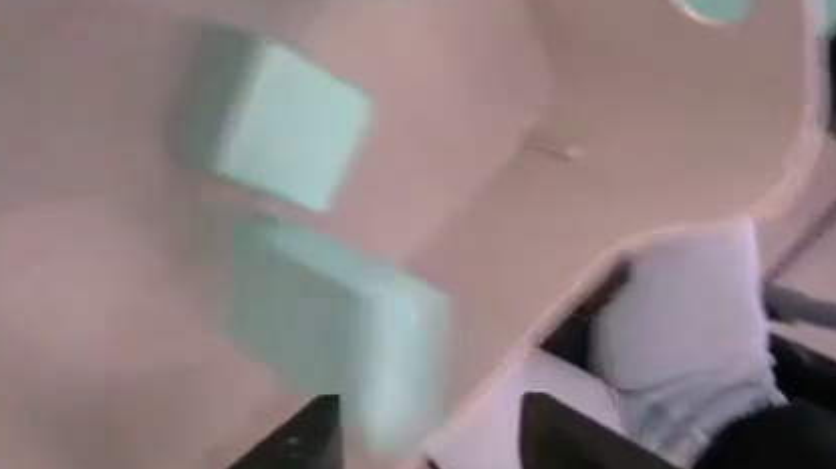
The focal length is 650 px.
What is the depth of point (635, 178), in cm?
18.2
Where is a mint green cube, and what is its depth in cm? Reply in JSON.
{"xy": [279, 117], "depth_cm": 15.2}
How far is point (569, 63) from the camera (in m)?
0.199
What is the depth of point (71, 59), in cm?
14.7
